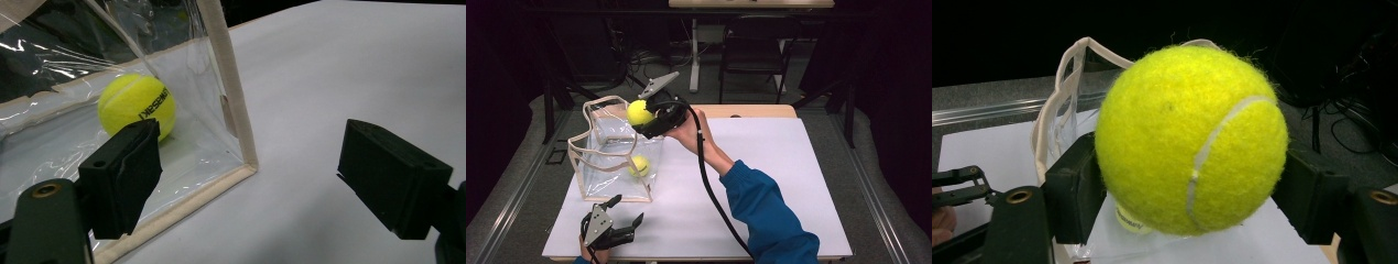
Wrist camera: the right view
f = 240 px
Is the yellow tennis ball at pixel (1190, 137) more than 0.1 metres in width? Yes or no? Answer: no
